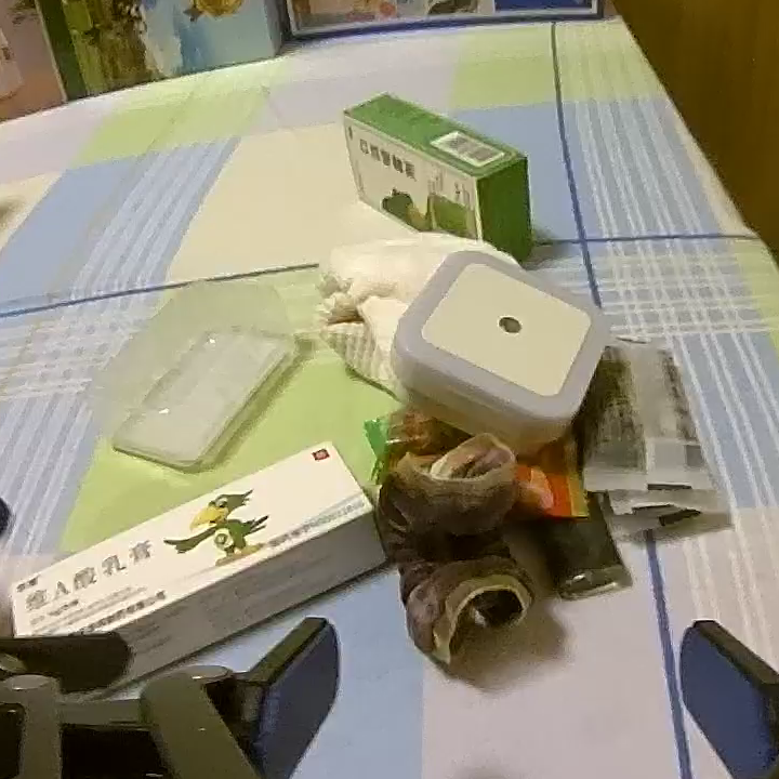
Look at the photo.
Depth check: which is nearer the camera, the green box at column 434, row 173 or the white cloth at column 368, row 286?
The white cloth.
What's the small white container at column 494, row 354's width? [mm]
66mm.
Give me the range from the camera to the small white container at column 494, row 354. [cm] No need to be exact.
26cm.
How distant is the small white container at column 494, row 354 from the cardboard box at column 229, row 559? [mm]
108mm.
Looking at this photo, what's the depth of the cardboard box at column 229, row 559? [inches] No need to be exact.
9in.
